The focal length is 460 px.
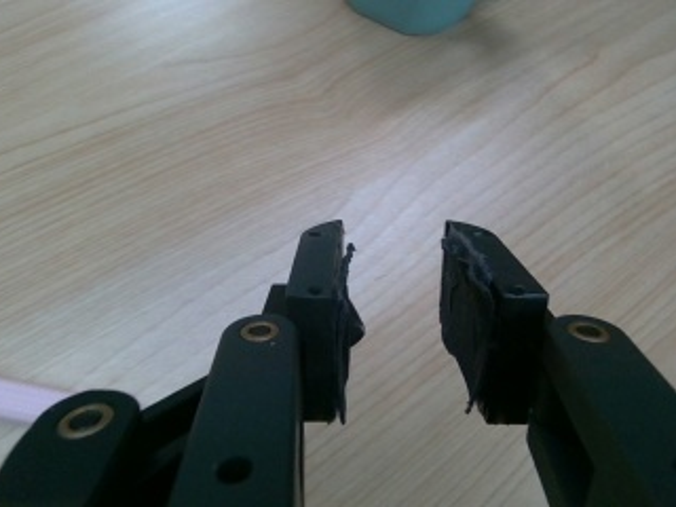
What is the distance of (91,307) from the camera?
0.17 metres

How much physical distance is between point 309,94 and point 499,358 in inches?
6.30

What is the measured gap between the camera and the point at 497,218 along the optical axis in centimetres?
19.4

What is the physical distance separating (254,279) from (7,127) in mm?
118

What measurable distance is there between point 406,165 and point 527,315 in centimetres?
13.1

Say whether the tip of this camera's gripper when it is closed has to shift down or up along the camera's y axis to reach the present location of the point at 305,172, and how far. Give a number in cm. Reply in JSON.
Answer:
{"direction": "up", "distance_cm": 3.6}

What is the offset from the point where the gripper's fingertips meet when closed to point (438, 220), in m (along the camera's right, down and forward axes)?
(0.029, -0.016, 0.079)

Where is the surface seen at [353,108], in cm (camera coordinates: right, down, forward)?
(0.7, -6.5, 20.5)

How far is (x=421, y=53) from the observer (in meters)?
0.22

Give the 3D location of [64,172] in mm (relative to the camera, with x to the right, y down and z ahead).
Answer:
(-107, -32, 181)

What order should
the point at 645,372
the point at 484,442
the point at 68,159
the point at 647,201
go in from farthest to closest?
1. the point at 647,201
2. the point at 68,159
3. the point at 484,442
4. the point at 645,372

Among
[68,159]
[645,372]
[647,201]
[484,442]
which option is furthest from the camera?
[647,201]

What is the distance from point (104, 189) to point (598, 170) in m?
0.21

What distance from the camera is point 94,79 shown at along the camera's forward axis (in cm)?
19.7

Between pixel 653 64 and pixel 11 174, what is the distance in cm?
30.5

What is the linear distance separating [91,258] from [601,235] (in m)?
0.21

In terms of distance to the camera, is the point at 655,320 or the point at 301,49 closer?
the point at 655,320

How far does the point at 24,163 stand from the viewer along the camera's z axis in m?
0.18

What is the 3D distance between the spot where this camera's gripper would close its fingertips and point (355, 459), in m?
0.08

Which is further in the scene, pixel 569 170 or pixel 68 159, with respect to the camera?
pixel 569 170

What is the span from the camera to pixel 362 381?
0.543 ft

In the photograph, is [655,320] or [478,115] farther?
[478,115]

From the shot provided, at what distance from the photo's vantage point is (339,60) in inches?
8.40

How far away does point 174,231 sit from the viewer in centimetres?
17.8

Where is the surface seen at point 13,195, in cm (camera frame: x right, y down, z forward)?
(-12.3, -2.2, 17.6)

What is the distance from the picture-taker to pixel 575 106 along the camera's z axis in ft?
0.72

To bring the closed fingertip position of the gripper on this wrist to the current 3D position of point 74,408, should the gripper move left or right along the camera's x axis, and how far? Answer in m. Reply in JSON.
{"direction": "left", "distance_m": 0.047}
